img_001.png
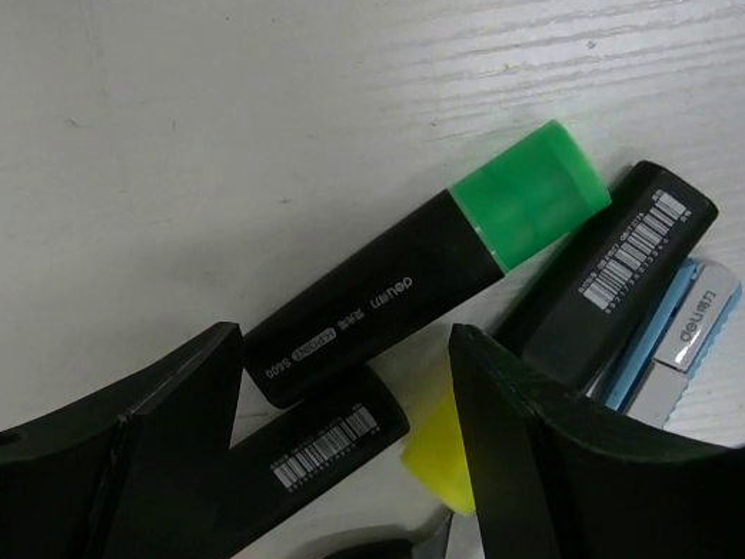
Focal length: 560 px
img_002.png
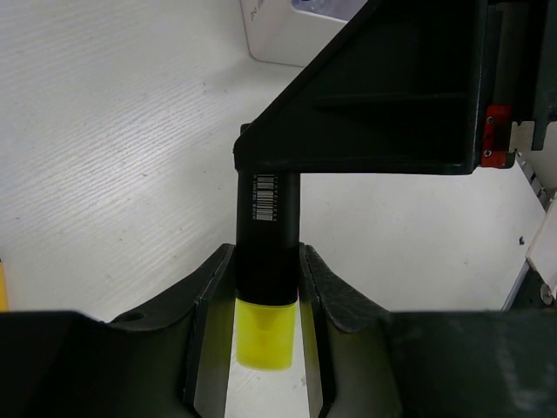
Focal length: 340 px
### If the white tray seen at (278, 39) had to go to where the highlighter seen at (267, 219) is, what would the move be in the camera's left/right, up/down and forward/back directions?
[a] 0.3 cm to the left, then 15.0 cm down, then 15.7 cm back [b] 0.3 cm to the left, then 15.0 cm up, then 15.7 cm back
a

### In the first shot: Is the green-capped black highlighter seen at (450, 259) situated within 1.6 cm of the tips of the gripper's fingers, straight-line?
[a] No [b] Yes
a

